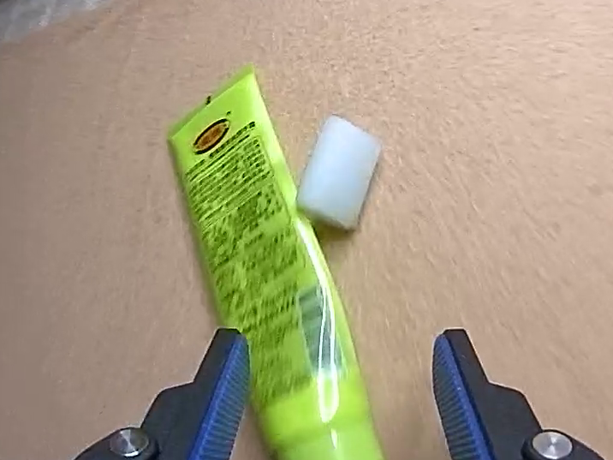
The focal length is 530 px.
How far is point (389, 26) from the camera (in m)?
0.185
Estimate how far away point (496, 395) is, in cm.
9.1
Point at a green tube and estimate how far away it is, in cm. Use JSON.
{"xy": [272, 282], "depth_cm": 15.3}
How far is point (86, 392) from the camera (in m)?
0.187
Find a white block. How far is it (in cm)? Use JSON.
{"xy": [338, 171], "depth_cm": 16.1}
